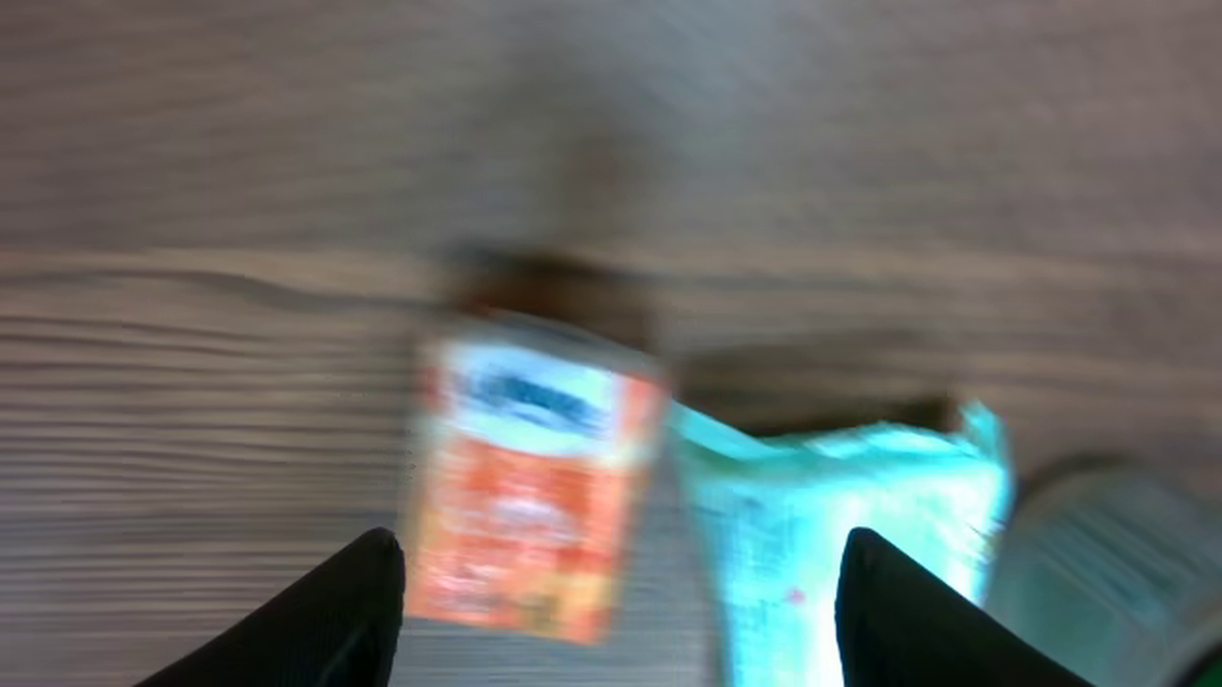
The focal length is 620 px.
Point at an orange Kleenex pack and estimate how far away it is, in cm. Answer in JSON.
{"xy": [548, 399], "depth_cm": 13.6}
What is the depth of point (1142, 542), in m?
0.176
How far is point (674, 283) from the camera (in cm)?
15.6
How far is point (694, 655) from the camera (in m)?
0.186
